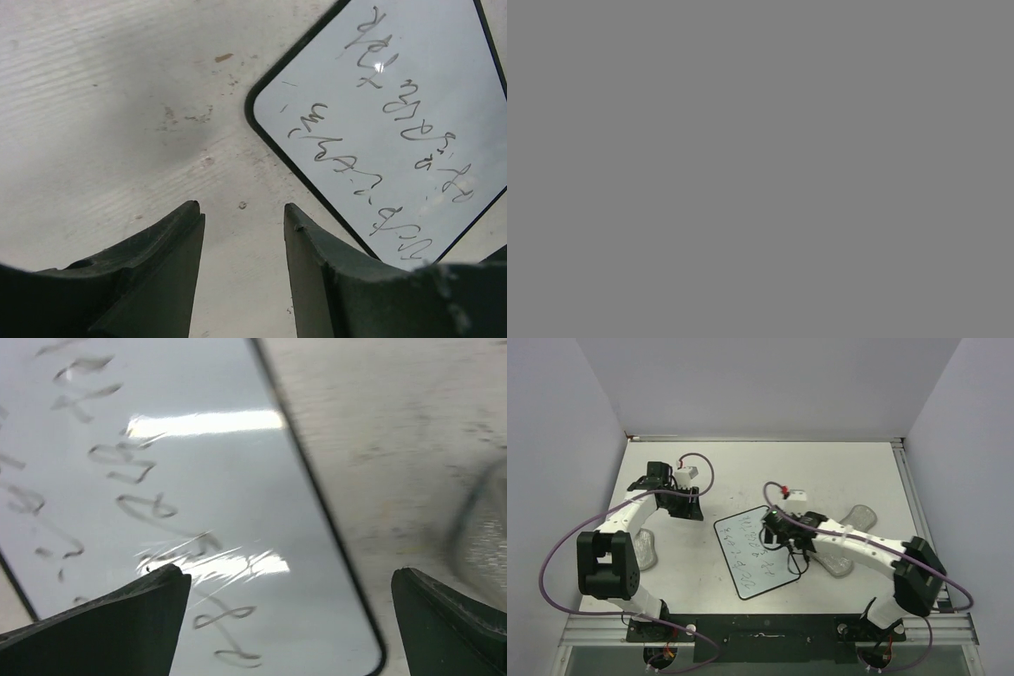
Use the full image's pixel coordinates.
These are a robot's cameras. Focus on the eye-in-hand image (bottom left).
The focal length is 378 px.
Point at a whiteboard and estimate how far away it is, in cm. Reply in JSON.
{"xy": [149, 493], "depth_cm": 23.8}
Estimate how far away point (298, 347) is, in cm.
22.0
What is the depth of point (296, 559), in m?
0.242
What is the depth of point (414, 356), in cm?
21.9
